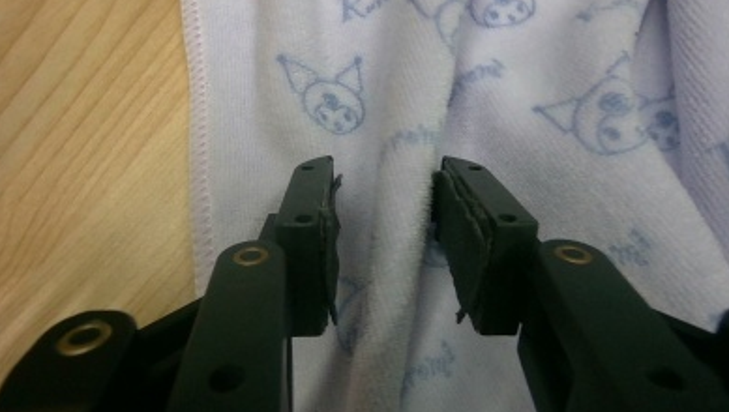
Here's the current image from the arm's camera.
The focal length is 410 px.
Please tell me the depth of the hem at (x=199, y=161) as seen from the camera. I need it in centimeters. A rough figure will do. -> 11
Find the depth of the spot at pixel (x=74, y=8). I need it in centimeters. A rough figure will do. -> 13
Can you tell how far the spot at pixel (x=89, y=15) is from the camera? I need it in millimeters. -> 126
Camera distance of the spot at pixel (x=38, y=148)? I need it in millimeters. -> 113
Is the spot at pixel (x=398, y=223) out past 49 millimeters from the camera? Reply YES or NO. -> YES
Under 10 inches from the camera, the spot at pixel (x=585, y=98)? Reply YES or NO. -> YES
